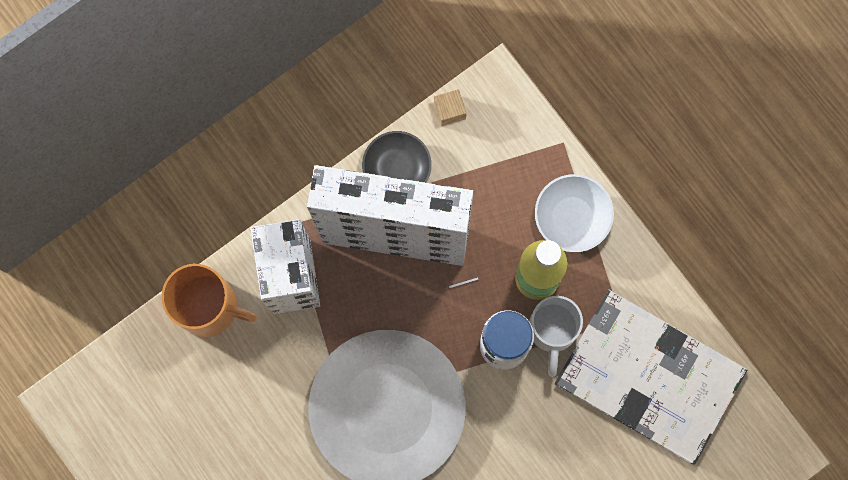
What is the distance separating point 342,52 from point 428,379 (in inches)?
38.33

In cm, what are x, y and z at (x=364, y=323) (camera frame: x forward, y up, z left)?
(220.3, -11.3, 8.1)

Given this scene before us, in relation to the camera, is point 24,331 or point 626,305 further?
point 24,331

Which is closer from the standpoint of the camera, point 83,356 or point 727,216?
point 83,356

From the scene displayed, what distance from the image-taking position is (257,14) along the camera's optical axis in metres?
2.601

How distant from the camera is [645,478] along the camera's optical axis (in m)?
2.168

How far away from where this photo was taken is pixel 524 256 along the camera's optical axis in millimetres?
2065

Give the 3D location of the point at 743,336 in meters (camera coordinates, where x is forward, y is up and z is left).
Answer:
(2.895, -0.172, -0.569)

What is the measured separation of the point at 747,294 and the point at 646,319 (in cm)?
77.6

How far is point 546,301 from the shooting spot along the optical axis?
84.34 inches

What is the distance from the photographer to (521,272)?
2081 millimetres

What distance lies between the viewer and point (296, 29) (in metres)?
2.801

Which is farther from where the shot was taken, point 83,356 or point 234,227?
point 234,227

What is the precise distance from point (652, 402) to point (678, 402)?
35mm

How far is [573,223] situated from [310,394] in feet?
1.395

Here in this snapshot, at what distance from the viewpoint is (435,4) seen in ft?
9.831

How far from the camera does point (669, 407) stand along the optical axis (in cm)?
216.4
